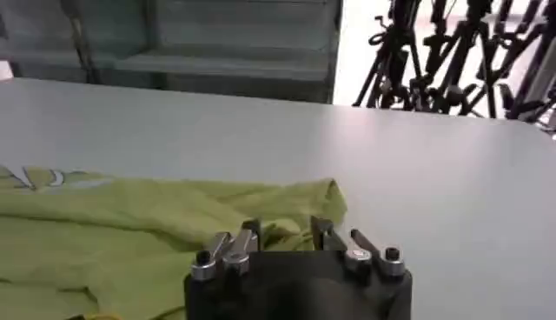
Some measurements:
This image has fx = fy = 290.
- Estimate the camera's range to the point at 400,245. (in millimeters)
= 273
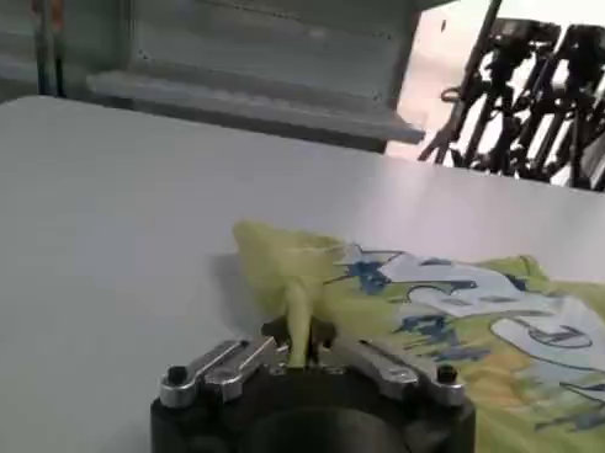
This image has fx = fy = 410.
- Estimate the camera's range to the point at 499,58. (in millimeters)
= 1233
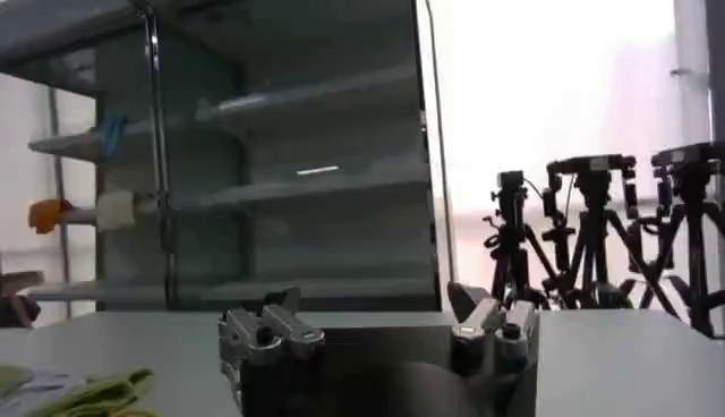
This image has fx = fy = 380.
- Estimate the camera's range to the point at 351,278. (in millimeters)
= 1368
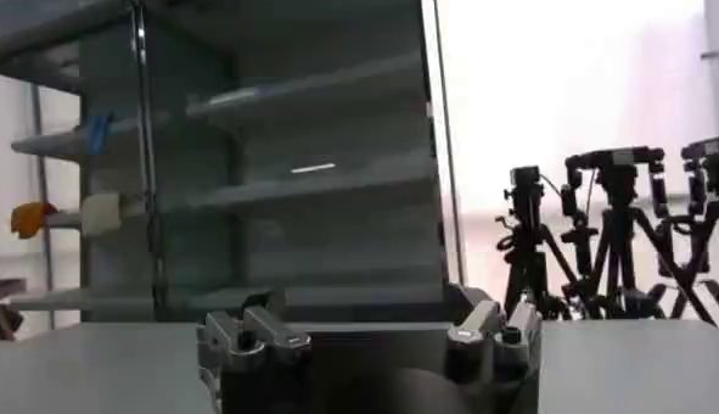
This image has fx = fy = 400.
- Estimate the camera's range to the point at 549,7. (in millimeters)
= 1610
